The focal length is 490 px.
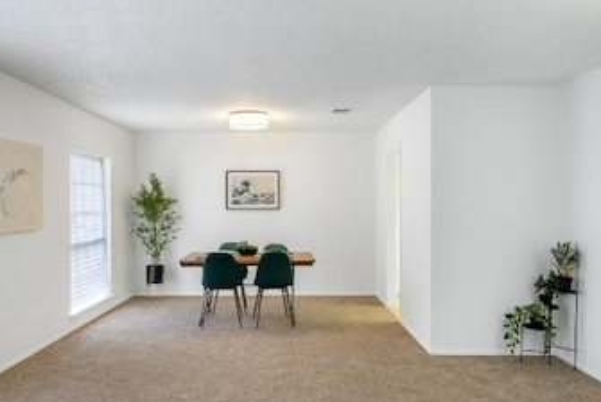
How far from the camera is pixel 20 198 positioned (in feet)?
14.1

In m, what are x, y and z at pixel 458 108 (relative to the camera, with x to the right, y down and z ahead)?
(1.48, -0.87, 4.71)

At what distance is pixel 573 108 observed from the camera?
4.57m

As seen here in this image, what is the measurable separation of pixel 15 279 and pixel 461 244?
4.07m

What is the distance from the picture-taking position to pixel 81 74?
164 inches

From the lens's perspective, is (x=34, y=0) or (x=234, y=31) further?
(x=234, y=31)

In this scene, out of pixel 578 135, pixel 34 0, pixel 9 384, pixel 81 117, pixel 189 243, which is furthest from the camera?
pixel 189 243

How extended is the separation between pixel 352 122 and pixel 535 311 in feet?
11.2

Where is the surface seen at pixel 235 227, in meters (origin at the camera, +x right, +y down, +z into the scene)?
(-1.02, 0.41, 7.65)

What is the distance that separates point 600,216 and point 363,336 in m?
2.52

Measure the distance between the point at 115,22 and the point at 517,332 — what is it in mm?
4190

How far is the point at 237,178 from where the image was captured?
7597 millimetres

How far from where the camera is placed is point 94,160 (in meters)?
6.39

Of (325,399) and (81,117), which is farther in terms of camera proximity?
(81,117)

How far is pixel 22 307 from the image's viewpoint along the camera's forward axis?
438cm

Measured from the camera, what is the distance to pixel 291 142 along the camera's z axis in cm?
765

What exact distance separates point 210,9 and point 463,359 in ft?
12.0

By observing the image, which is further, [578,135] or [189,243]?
[189,243]

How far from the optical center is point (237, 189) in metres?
7.60

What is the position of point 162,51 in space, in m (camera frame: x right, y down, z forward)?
(-1.00, -1.08, 3.55)

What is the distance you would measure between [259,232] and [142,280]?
6.38 feet

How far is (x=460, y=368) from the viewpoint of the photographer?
4253mm

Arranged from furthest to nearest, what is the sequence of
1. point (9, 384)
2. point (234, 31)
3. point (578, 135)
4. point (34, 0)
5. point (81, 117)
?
point (81, 117), point (578, 135), point (9, 384), point (234, 31), point (34, 0)
